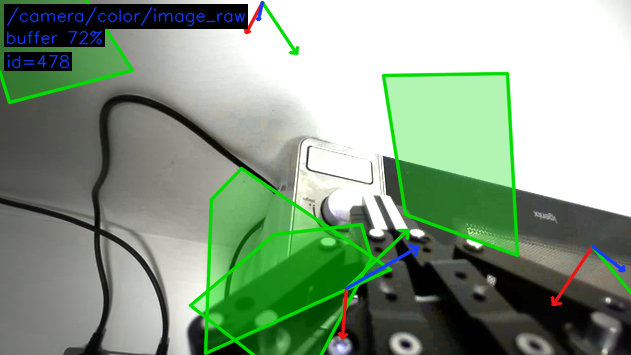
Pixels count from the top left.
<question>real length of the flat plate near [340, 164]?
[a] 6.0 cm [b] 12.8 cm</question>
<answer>a</answer>
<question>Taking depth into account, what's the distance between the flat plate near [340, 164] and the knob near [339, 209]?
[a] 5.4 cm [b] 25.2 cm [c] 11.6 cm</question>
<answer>a</answer>
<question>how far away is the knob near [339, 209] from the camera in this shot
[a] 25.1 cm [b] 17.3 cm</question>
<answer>a</answer>
